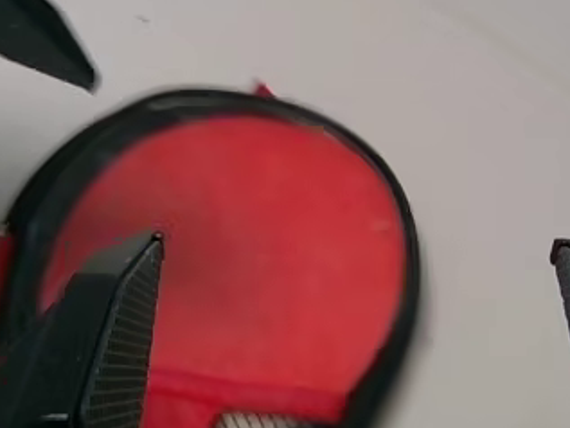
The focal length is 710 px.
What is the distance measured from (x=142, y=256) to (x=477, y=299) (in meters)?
0.23

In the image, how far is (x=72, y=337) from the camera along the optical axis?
97 mm

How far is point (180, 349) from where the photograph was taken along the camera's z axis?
29.3 cm

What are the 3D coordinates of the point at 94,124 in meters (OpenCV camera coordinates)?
(-0.093, -0.044, 0.356)

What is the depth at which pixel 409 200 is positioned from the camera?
0.34 m

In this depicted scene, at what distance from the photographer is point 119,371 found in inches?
4.05

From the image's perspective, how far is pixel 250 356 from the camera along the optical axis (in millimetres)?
292

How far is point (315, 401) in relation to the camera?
0.28 metres

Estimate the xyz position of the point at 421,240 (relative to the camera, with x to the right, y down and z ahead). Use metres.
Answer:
(0.065, 0.012, 0.333)

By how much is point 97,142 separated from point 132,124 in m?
0.02

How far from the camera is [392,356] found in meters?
0.29

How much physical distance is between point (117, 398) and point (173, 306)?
0.669 ft

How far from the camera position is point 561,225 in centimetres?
33.3

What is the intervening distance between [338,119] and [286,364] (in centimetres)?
13.6

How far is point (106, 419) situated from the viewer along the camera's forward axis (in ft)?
0.31

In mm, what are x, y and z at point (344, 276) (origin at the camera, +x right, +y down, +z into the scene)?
(27, 27, 313)
